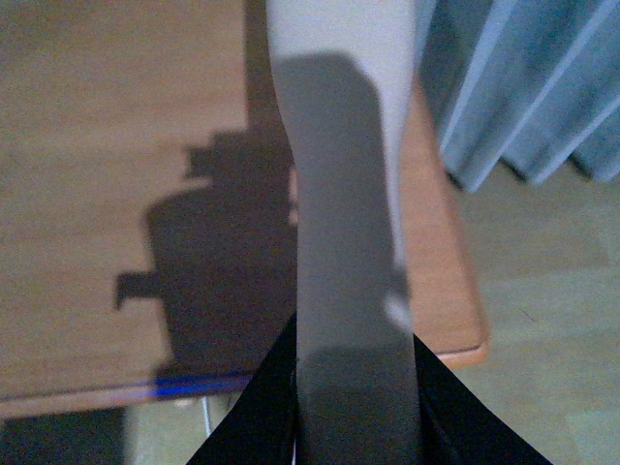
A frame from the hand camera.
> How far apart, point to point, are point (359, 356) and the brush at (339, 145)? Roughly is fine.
Measured in 3D, the distance from point (359, 356) to the brush at (339, 145) is 2in.
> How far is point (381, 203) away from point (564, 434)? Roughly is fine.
The vector from point (381, 203) to point (564, 434) has a length of 31in.
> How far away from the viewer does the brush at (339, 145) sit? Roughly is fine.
The camera is separated from the brush at (339, 145) by 3in.
